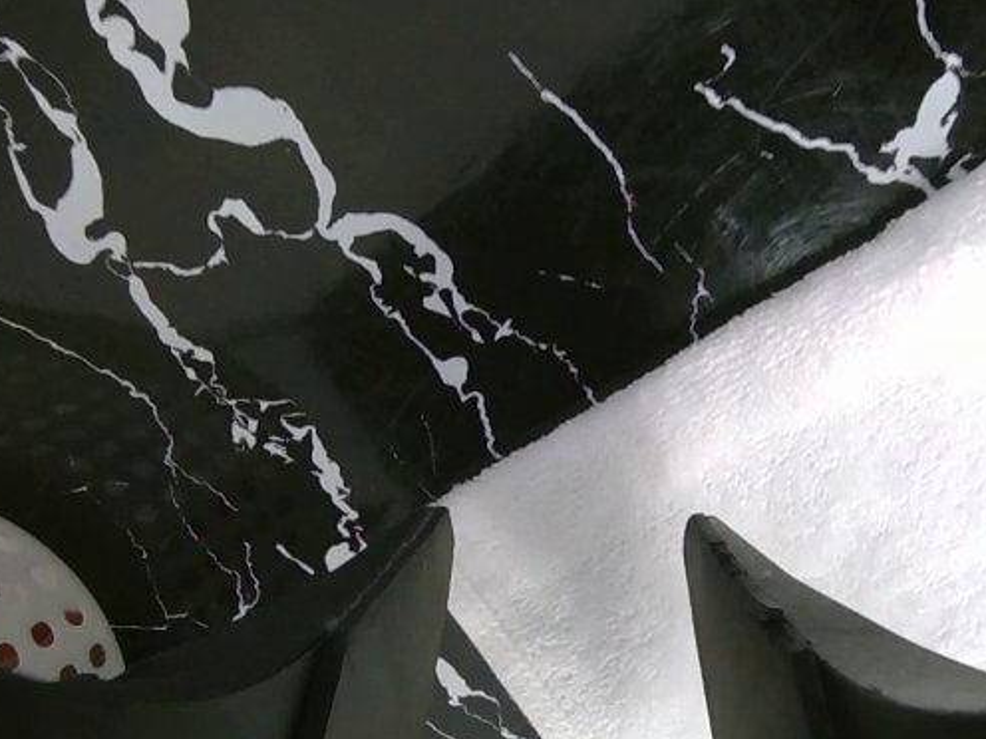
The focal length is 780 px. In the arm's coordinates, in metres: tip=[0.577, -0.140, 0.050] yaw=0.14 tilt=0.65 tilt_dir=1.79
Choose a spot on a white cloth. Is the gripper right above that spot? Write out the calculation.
White cloth: pixel (957, 428)
Where the gripper would land: (577, 487)
Gap right in the image ≈ 0.084 m
Gap up in the image ≈ 0.016 m
Image right, in the arm's axes = (cos(yaw), sin(yaw)) = (cos(0.14), sin(0.14)) = (0.990, 0.140)
Image up, in the arm's axes = (-sin(yaw), cos(yaw)) = (-0.140, 0.990)
Move = gap right × image right + gap up × image up = 0.084 × (0.990, 0.140) + 0.016 × (-0.140, 0.990) = (0.081, 0.028) m
New position = tip + move = (0.577, -0.140) + (0.081, 0.028) = (0.658, -0.112) m
Length of the move = √(0.081² + 0.028²) = 0.086 m
Lined up (within 0.02 m)? 0.086 ≥ 0.02, so no
